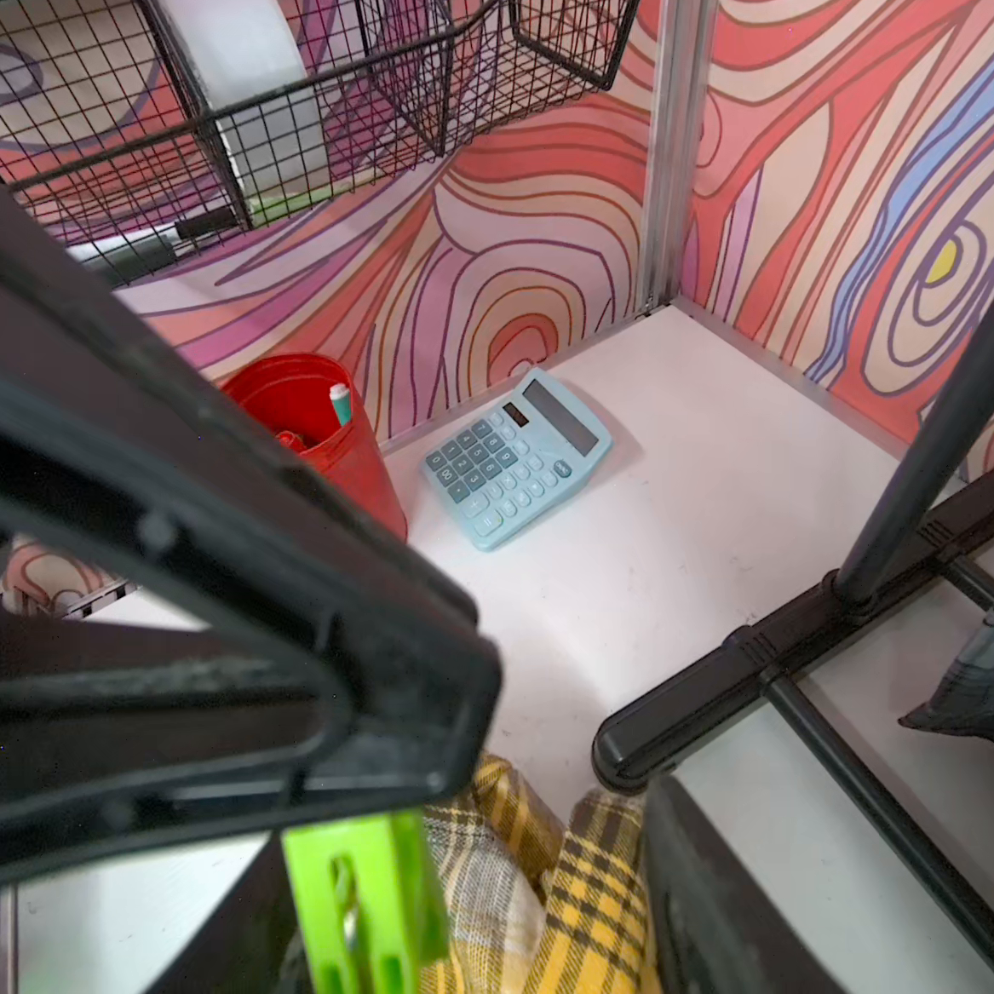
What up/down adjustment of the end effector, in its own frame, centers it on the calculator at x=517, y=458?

12.2 cm down

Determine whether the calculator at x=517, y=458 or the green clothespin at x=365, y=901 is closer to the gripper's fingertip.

the green clothespin

